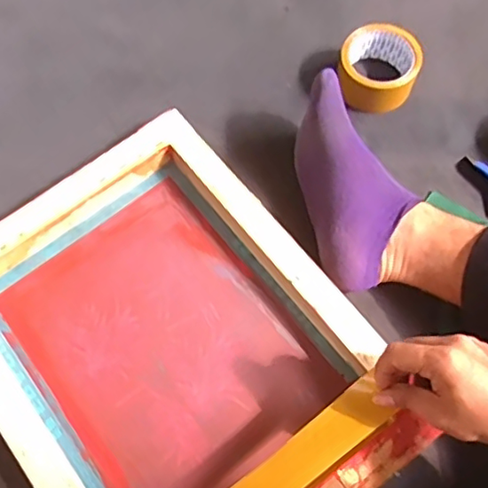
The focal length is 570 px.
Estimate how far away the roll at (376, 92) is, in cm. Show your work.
Edges: (380, 23), (380, 113)
Real size: about 11.1 cm
Size in the image = 113 - 23 = 90 px
Depth = focal length * real size / size in the image = 570 * 11.1 / 90 = 70.3 cm
